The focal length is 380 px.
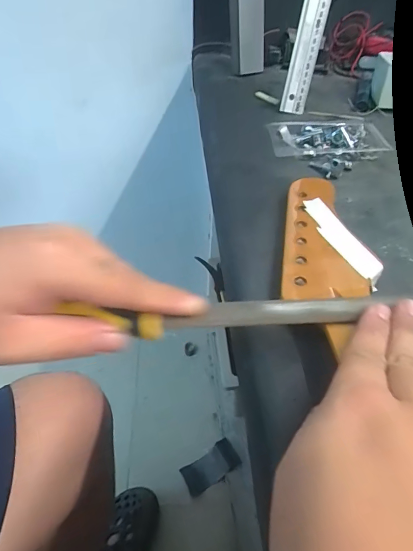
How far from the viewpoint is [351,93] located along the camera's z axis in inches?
23.73

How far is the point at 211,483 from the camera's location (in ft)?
2.889

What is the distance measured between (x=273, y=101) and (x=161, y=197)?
21.23 inches

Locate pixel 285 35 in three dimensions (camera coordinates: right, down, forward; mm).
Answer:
(152, -461, 720)

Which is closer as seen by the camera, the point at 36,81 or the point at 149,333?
the point at 149,333

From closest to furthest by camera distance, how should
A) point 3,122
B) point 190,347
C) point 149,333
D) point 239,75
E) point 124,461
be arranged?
point 149,333
point 239,75
point 124,461
point 190,347
point 3,122

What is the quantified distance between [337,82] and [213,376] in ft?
2.627

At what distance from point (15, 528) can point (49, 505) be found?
0.037m

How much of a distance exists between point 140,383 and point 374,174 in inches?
33.21

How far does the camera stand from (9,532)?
401 mm

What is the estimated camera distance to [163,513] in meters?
0.840

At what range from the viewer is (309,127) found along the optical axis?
1.576 ft

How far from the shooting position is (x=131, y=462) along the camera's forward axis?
0.903 metres

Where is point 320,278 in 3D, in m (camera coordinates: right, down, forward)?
(0.086, 0.002, 0.285)

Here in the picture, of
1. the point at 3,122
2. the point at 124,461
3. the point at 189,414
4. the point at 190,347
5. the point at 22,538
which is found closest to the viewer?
the point at 22,538

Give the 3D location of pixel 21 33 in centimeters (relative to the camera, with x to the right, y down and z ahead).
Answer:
(-56.4, -73.4, 114.1)

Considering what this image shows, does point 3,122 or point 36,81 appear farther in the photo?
point 3,122

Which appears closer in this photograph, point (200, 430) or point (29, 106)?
point (200, 430)

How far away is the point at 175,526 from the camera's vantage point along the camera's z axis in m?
0.821

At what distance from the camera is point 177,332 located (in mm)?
1159

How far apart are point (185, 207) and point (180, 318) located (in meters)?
0.887

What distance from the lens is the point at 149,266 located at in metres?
1.138

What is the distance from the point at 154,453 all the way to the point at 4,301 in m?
0.860
